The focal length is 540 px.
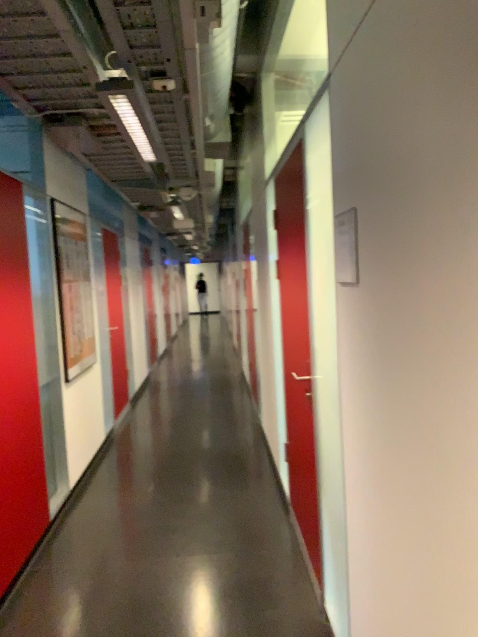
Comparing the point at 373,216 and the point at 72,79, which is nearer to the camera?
the point at 373,216

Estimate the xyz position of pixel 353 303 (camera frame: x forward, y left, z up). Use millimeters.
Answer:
(1585, -342, 23)

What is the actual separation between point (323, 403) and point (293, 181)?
118cm

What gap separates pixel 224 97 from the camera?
9.37ft

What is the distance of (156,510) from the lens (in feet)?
11.8

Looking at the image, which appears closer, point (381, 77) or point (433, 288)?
point (433, 288)

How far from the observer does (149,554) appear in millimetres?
2996

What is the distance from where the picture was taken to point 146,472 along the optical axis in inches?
168

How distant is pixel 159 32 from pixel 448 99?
4.27 ft

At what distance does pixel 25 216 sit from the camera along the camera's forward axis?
10.1 ft

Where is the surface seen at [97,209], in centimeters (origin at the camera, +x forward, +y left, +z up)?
(480, 126, 92)

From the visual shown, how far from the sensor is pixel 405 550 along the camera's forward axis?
1215 millimetres

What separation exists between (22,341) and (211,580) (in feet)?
5.35

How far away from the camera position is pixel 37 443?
9.51ft

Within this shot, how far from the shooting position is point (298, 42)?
3.72 metres

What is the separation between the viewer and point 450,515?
958mm

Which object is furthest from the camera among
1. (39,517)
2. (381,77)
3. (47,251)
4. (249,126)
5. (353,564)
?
(249,126)

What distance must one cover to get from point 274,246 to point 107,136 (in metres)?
1.05

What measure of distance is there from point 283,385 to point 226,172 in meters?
1.73

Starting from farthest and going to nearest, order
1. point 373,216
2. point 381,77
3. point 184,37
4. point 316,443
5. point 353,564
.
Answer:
point 316,443 > point 184,37 > point 353,564 > point 373,216 > point 381,77

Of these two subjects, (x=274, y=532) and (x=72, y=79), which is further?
(x=274, y=532)

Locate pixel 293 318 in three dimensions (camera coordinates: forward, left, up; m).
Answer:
(3.00, -0.31, -0.04)

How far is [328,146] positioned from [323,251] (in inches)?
13.7
